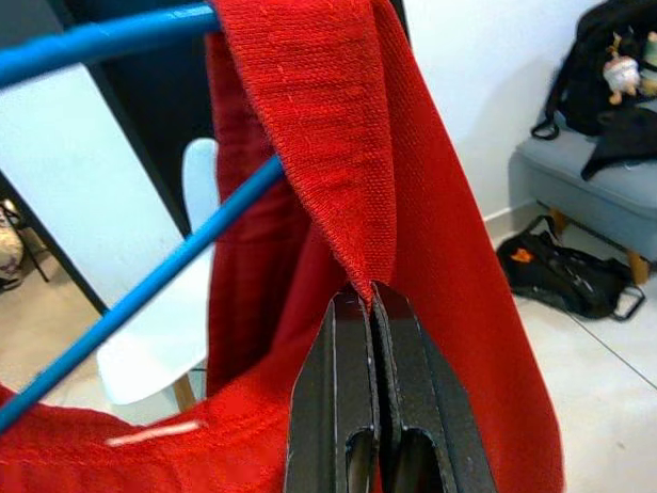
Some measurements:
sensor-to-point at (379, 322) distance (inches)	3
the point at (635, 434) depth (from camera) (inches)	36
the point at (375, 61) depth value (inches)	4
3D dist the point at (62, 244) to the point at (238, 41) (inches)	49
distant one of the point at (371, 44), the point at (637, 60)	point at (637, 60)
